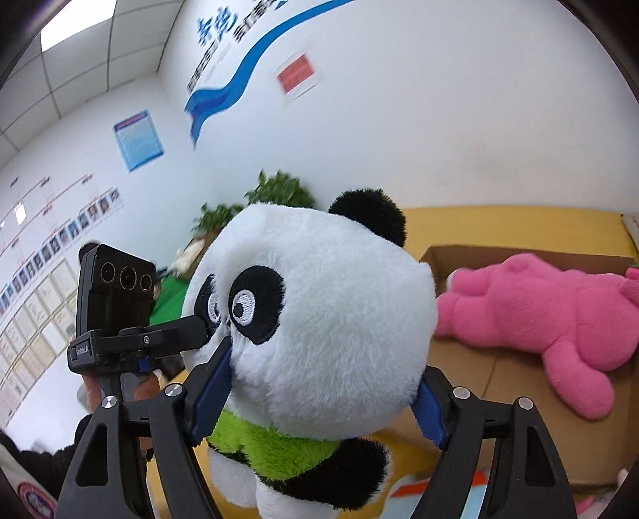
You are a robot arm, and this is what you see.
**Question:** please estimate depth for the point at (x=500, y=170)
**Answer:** 611 mm.

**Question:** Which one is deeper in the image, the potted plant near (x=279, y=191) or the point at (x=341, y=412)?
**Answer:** The potted plant near (x=279, y=191).

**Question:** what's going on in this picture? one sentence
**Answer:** A black gripper is around a panda plush over a yellow table, with a pink plush lying in an open cardboard box next to it.

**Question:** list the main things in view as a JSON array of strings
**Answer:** ["panda plush toy", "pink plush toy", "cardboard box", "gripper", "black device with camera lenses", "green plants", "yellow table", "wall posters"]

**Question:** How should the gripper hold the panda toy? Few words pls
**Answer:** gently, around the head

